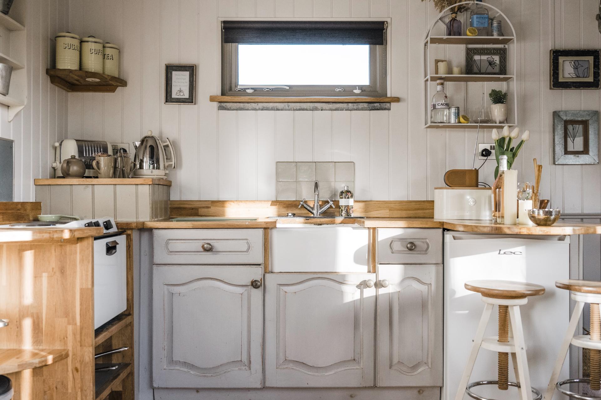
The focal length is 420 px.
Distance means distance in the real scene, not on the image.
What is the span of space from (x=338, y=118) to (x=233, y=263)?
1119 millimetres

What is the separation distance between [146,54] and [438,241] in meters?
1.99

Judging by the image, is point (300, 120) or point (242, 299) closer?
point (242, 299)

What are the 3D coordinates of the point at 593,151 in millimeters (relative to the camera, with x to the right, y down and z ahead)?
(1768, -294, 2533)

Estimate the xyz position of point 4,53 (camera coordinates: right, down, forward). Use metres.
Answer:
(-1.36, -0.67, 1.93)

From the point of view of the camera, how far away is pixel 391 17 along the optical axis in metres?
2.55

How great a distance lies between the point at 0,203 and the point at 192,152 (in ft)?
3.28

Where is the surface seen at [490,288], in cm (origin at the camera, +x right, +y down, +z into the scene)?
(72, 34, 160)

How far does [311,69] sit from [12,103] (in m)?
1.59

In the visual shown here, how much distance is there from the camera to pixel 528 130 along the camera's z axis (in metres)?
2.53

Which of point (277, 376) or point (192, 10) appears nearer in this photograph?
point (277, 376)

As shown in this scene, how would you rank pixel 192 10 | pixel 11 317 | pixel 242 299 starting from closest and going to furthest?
pixel 11 317 → pixel 242 299 → pixel 192 10

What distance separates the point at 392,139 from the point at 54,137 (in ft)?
6.34

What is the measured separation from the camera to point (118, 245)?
1.81 meters

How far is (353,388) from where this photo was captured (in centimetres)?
203

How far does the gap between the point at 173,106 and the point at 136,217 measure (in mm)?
786

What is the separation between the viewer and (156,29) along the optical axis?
2.53 m

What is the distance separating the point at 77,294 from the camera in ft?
4.73

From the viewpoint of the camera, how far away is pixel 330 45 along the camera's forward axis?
8.46 feet

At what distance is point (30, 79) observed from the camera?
2068mm

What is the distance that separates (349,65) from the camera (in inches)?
103

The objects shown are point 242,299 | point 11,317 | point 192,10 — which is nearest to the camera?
point 11,317

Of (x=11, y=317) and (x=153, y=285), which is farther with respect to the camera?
(x=153, y=285)
